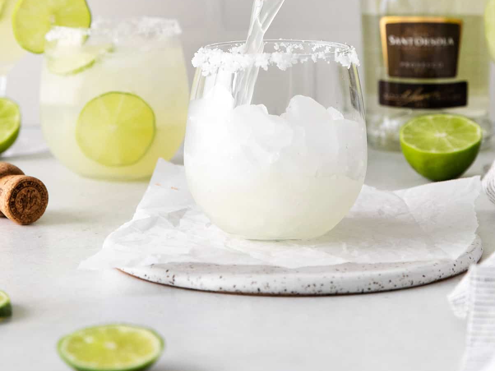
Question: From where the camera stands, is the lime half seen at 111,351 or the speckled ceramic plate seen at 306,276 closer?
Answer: the lime half

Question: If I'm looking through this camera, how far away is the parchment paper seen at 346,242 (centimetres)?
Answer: 71.6cm

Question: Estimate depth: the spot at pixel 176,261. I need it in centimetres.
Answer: 67.8cm

